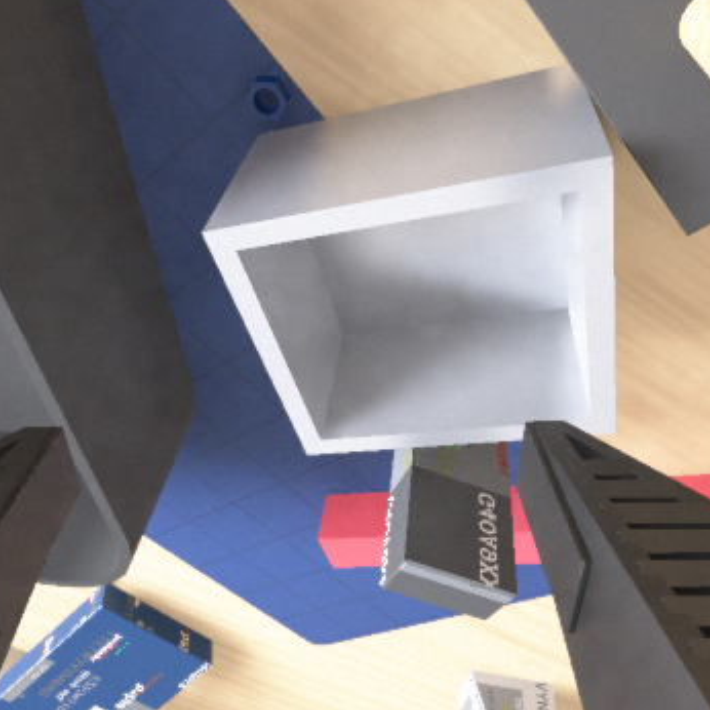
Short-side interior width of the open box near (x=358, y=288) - 63mm
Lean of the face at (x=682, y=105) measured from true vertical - 90°
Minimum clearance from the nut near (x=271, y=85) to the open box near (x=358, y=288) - 4mm
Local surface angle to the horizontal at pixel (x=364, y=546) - 2°
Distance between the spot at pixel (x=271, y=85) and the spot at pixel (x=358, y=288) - 64mm
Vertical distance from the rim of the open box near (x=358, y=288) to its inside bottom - 45mm
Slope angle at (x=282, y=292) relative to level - 90°
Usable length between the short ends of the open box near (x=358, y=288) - 71mm
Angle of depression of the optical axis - 47°
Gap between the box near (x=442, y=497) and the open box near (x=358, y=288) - 10mm
